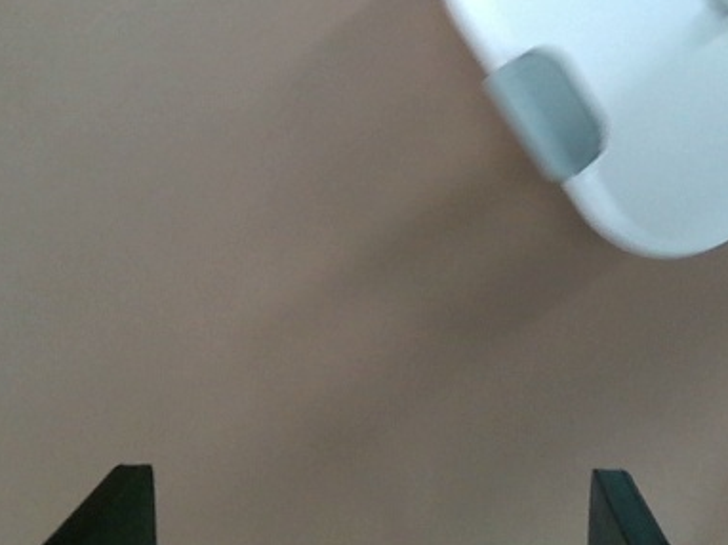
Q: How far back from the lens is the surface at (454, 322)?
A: 553 millimetres
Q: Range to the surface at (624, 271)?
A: 547 millimetres
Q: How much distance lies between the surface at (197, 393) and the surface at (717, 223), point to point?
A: 377 millimetres
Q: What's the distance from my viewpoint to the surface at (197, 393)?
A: 562 millimetres
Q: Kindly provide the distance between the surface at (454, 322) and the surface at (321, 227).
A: 123 millimetres
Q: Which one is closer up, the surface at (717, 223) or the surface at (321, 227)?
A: The surface at (717, 223)
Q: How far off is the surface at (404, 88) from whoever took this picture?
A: 491 millimetres
